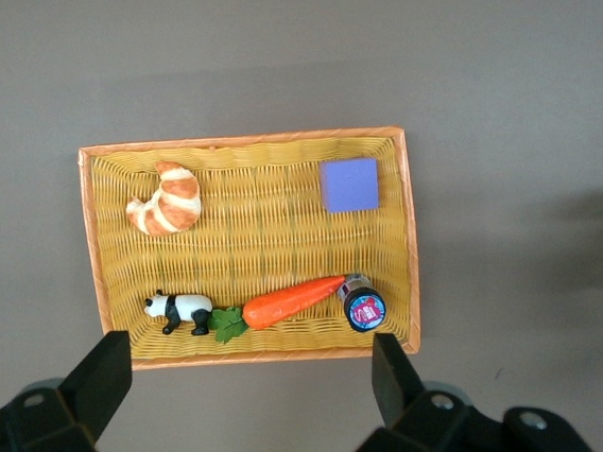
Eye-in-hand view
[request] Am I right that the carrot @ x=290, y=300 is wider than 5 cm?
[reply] No
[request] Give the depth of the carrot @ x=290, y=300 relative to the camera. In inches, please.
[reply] 21.2
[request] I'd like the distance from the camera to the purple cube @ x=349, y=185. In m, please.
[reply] 0.490
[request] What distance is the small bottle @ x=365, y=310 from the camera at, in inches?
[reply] 18.9
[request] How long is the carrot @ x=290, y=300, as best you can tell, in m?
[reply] 0.133
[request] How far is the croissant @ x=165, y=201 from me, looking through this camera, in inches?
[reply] 20.1
